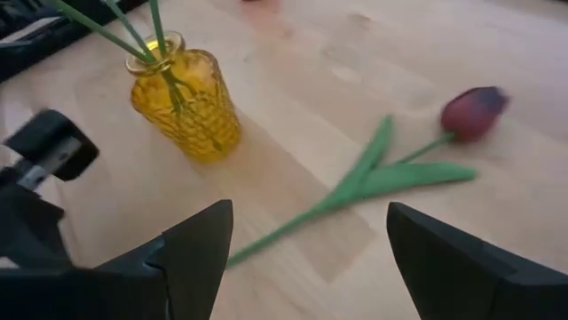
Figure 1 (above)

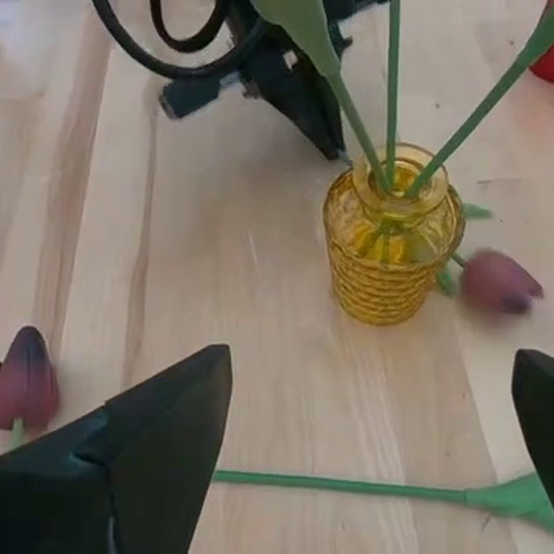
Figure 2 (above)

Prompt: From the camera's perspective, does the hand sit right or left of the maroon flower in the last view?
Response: left

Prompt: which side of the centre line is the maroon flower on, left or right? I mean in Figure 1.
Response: right

